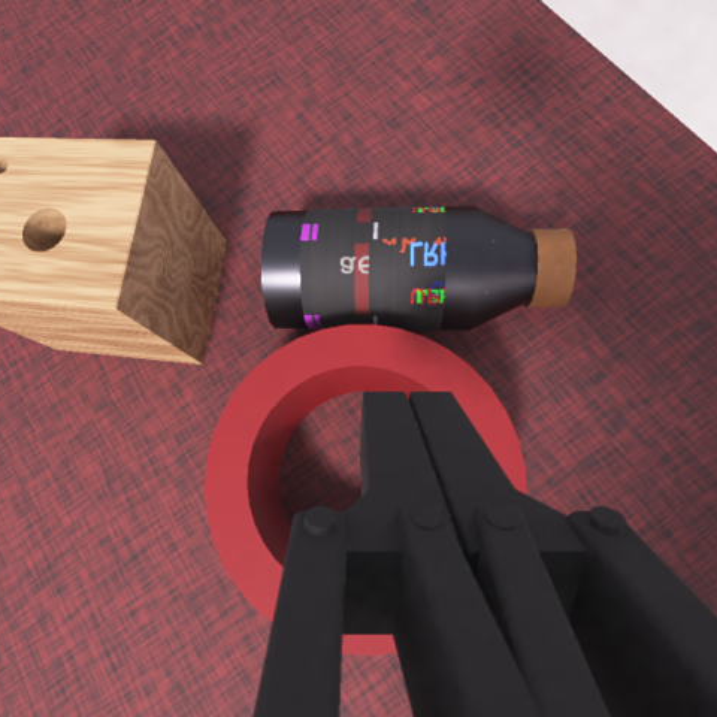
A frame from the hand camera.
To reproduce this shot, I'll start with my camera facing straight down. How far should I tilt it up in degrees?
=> about 15°
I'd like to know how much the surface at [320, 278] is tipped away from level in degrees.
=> about 31°
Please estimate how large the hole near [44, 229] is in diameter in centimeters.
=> about 1.7 centimeters
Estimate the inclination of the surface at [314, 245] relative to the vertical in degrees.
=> about 88°
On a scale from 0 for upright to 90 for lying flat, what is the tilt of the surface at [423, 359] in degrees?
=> about 90°
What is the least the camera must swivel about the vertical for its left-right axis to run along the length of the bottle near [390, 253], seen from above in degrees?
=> about 2°
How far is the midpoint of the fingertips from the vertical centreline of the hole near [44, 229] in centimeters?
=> about 14.0 centimeters
